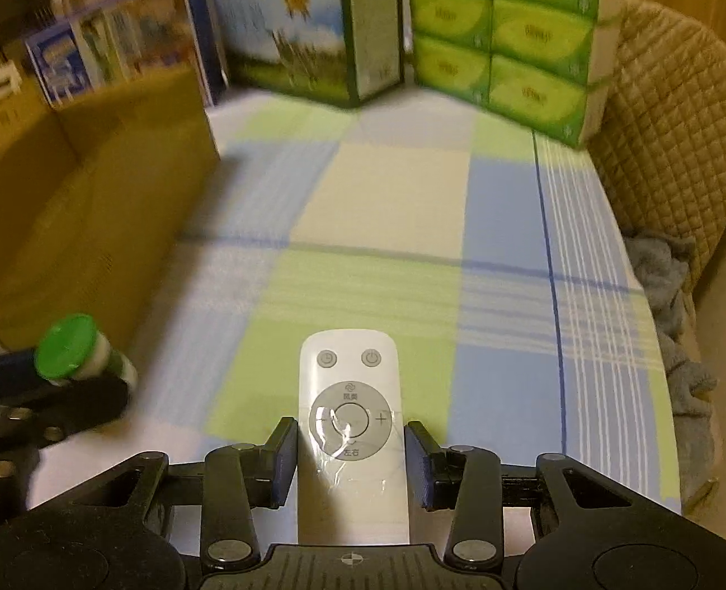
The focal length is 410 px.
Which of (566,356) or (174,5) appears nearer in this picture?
(566,356)

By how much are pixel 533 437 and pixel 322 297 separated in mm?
176

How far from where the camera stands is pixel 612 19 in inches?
12.99

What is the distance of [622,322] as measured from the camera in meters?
0.278

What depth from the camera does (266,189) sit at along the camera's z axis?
0.405 metres

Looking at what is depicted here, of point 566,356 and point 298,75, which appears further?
point 298,75

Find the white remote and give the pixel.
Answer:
[350, 424]

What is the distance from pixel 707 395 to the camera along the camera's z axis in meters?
0.505

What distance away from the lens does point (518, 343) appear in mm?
272

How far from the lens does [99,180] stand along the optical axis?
9.42 inches

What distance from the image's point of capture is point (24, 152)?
0.338 m

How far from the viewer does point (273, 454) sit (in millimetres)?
101

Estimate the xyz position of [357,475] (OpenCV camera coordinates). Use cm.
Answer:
(-0.2, 5.8, 12.6)

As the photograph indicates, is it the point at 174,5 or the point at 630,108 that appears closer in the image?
the point at 174,5

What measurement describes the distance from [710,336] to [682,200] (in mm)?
333

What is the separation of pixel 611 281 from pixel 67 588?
1.214 feet

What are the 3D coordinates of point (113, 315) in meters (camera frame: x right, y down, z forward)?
(-0.183, 0.012, 0.269)

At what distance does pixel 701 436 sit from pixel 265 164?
29.14 inches
